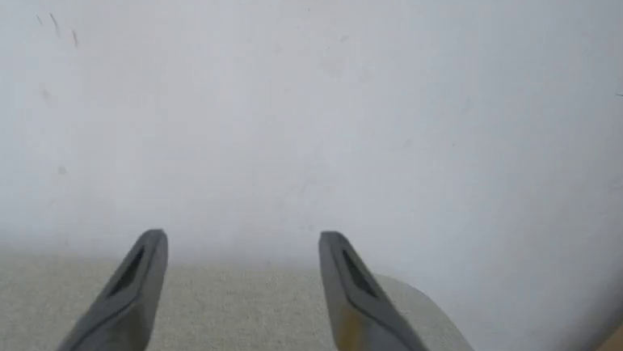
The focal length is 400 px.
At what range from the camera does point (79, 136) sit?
404 millimetres

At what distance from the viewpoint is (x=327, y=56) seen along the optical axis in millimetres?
424

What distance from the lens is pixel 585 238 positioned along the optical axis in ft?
2.116

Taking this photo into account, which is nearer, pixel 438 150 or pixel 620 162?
pixel 438 150

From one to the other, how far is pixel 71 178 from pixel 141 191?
3.20 inches

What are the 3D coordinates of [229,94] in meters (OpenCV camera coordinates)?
(-0.088, -0.087, 0.420)

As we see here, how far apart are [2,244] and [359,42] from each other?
49.3cm

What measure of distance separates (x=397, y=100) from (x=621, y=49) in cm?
25.5

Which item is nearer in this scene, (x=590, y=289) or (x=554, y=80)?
(x=554, y=80)

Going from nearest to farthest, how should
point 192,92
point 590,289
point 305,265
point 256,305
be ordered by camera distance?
1. point 256,305
2. point 192,92
3. point 305,265
4. point 590,289

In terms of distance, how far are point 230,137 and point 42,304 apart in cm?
25.0

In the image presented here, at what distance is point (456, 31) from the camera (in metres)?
0.442

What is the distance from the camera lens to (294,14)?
15.62 inches

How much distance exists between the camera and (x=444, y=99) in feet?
1.571

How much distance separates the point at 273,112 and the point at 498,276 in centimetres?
44.5

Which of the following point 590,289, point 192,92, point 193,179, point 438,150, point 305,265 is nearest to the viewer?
point 192,92

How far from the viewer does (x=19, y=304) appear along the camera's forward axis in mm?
290

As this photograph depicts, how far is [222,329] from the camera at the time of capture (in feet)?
1.083

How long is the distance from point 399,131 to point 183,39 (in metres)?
0.263

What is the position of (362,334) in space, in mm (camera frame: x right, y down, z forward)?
(10, 31, 80)

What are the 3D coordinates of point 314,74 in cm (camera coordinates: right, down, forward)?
(0.1, -10.6, 43.1)

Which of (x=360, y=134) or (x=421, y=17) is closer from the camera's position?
(x=421, y=17)

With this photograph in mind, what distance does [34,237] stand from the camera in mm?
449
